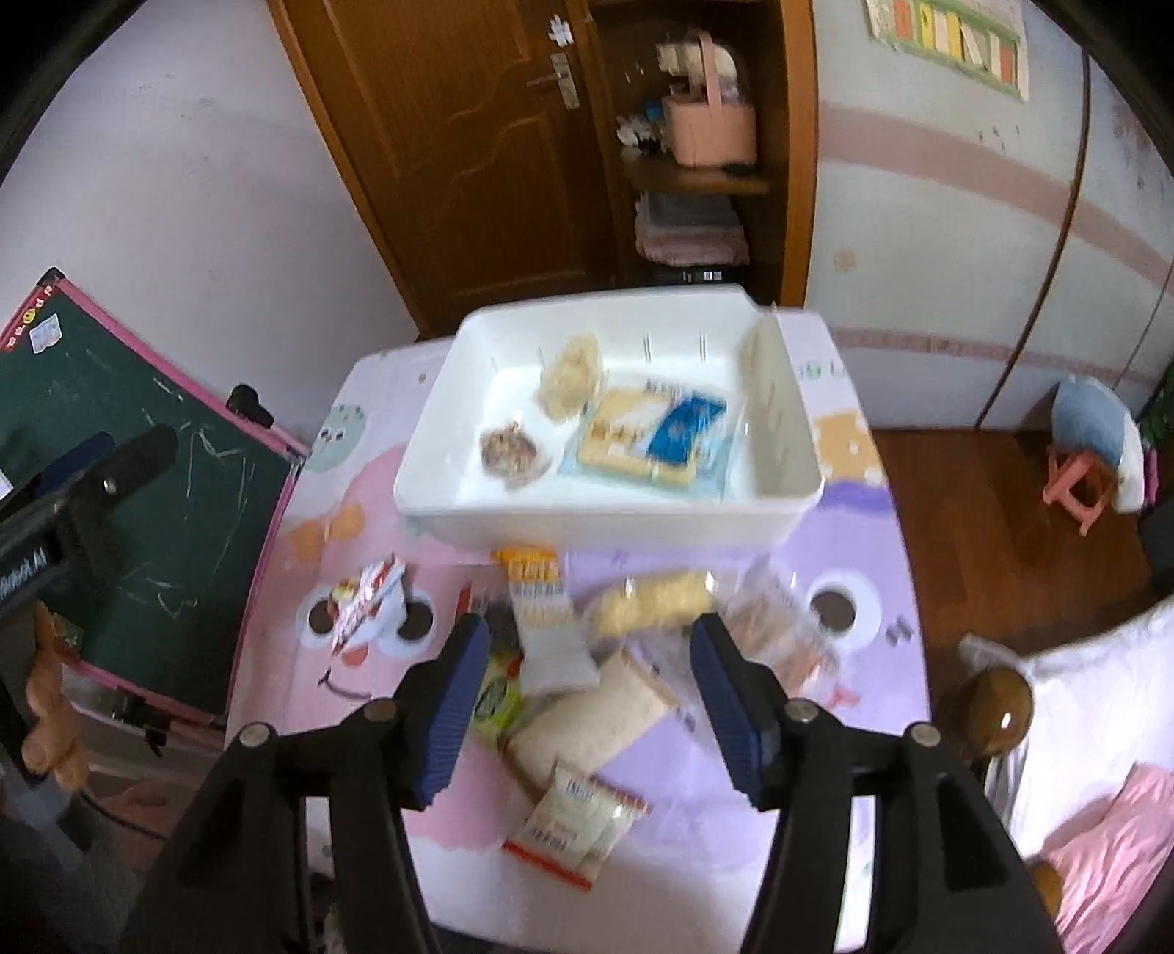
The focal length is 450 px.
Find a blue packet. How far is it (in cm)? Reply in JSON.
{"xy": [686, 430], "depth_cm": 35.7}
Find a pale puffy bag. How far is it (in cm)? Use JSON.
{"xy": [573, 374], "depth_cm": 42.1}
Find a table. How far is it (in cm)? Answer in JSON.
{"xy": [880, 673], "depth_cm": 26.5}
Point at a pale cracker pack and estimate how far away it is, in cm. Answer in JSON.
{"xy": [587, 720], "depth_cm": 27.2}
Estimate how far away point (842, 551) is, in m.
0.322
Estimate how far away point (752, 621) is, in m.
0.270
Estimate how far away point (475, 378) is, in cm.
44.9
